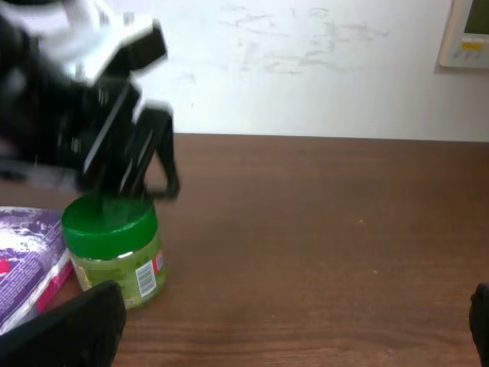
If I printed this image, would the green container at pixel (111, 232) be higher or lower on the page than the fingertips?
higher
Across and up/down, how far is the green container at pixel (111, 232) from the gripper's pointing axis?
left 5.1 inches, down 2.6 inches
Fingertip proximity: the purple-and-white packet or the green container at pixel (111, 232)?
the green container
